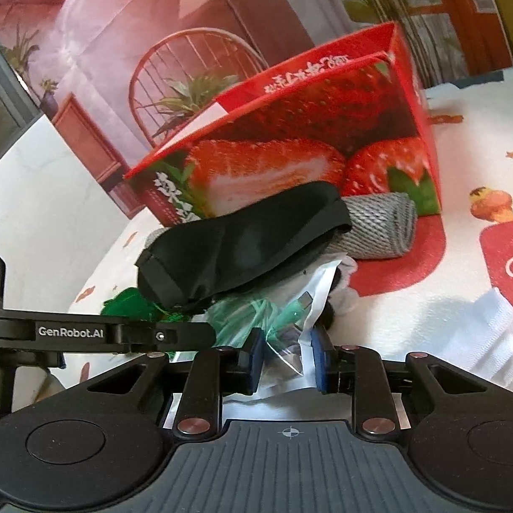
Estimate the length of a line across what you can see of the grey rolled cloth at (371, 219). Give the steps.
True span ≈ 4.5 cm
Edge pixels: (370, 194), (373, 259)
Span in the image = √((373 − 370)² + (259 − 194)²) = 65 px
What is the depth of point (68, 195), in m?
1.02
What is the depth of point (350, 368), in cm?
9.1
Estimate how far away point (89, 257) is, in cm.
113.4
